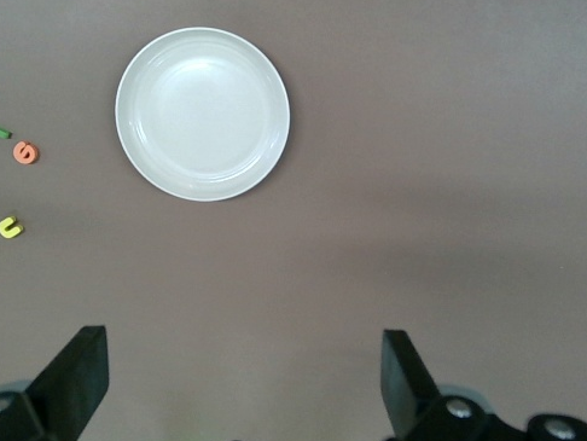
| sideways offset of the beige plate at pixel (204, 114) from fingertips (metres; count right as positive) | -0.07 |
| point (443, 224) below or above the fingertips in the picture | above |
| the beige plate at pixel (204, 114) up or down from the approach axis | up |
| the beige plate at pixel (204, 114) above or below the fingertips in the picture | above |
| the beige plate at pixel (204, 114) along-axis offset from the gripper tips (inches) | 16 |
